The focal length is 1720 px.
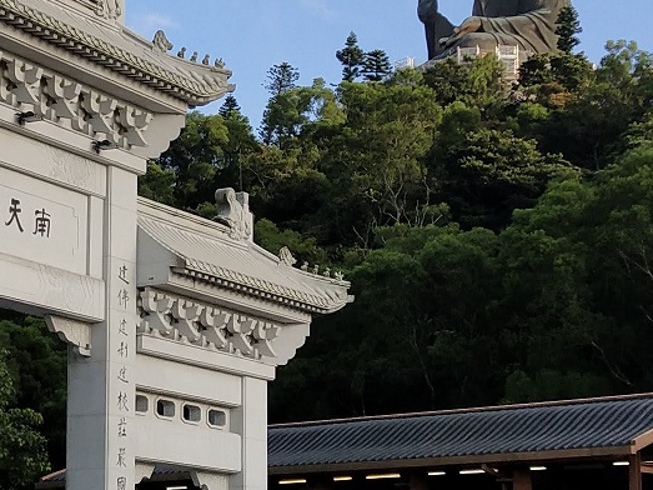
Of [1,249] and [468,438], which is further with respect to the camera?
[468,438]

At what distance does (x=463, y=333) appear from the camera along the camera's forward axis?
5568 centimetres

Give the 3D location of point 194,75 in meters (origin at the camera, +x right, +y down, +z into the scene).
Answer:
(-2.22, -2.82, 28.78)

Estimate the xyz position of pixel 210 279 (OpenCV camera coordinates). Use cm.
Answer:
(-190, 56, 2810)

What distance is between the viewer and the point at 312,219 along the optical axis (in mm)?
72203

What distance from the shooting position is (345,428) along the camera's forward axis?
42.3 meters

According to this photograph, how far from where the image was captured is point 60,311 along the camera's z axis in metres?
25.6

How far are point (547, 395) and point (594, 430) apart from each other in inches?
538

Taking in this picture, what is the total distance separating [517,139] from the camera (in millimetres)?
74538

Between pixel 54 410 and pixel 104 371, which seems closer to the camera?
pixel 104 371

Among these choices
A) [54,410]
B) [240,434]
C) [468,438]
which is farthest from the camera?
[54,410]

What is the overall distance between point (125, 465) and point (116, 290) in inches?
106

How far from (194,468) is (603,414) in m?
13.1

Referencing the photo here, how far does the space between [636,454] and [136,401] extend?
1377 centimetres

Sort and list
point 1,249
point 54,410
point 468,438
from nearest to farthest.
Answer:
point 1,249
point 468,438
point 54,410

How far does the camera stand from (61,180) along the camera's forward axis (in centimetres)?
2583

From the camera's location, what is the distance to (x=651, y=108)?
78700 mm

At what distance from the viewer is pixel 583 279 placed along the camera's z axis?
53.4 metres

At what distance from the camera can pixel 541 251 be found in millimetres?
53429

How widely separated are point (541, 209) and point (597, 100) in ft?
83.3

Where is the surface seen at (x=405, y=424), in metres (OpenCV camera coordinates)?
(1.84, 4.28, 41.48)

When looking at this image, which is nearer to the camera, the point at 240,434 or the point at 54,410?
the point at 240,434

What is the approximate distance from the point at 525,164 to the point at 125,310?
48040 millimetres
